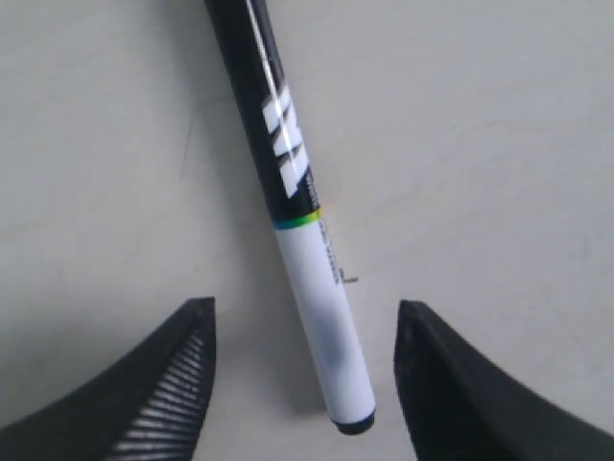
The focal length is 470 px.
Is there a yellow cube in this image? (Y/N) N
What's the range from the camera to the spot at (153,65)? Tell me briefly. Close to 5.3 inches.
Checking: how far is the marker located at (307,252) from my camera right now? Answer in a sentence. That's 5.2 inches.
What's the straight distance from the spot at (55,201) over to the spot at (133,177)? Tell me briefly. Close to 1.0 inches.
